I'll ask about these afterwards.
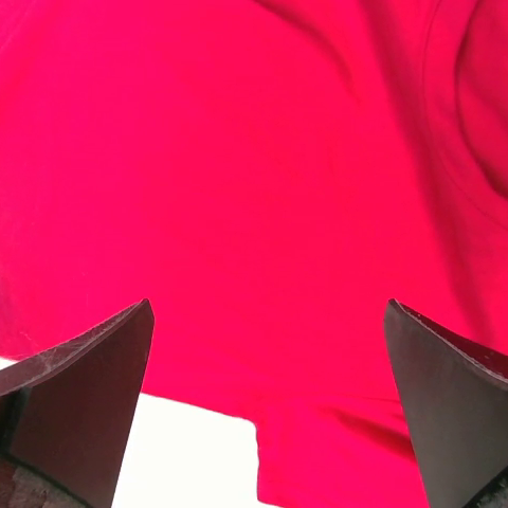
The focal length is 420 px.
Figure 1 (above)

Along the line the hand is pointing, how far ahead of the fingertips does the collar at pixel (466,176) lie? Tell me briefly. 4.0 inches along the approach axis.
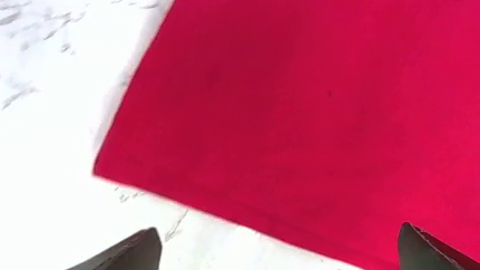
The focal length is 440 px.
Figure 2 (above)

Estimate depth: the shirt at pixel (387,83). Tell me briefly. Depth: 9.7 inches.
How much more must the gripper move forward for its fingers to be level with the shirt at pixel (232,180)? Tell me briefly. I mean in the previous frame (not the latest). 6.2 inches.
